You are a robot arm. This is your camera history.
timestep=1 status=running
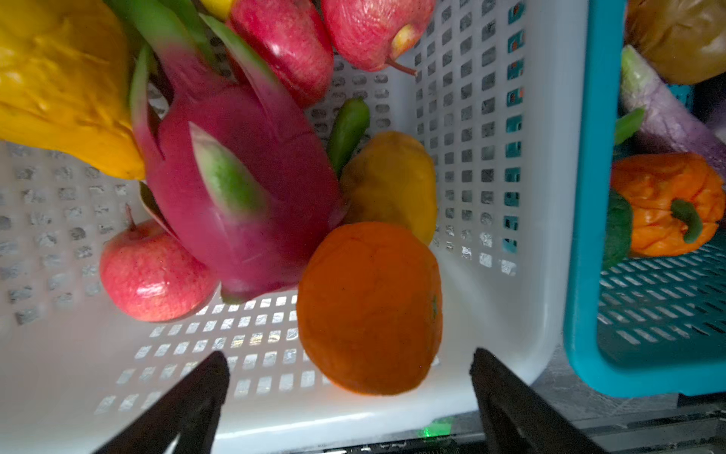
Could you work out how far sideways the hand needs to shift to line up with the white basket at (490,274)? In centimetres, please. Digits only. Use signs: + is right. 7.5
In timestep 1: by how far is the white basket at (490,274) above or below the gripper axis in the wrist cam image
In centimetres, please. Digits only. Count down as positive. -0.4
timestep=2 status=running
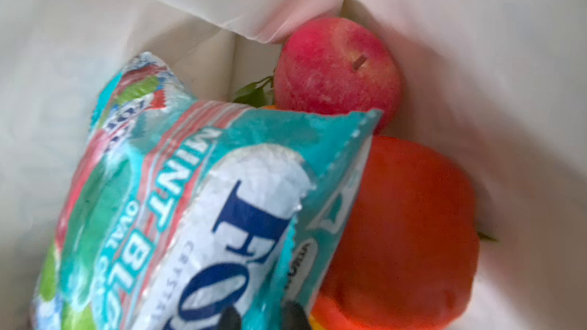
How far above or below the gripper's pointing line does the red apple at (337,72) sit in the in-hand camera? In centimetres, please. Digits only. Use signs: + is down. -3.0
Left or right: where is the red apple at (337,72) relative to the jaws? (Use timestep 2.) right
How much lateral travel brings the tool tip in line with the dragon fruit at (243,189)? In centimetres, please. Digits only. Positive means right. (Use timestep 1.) -3.7
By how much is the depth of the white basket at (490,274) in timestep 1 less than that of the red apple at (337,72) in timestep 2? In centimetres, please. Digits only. 2.8
